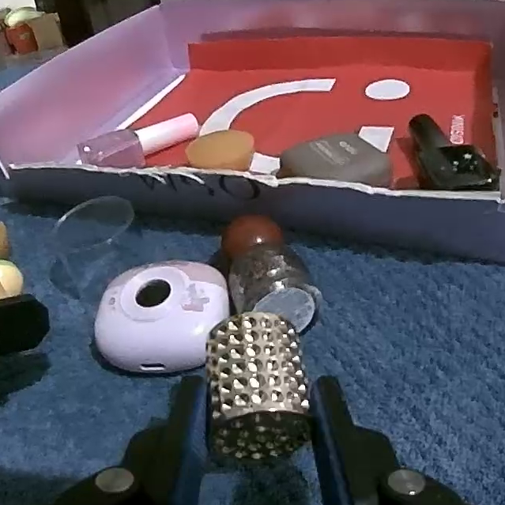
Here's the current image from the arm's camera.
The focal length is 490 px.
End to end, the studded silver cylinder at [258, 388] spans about 3.8 cm.
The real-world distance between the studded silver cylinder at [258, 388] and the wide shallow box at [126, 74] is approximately 34.8 cm.
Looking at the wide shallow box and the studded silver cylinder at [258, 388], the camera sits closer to the studded silver cylinder.
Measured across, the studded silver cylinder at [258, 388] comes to 2.4 cm.
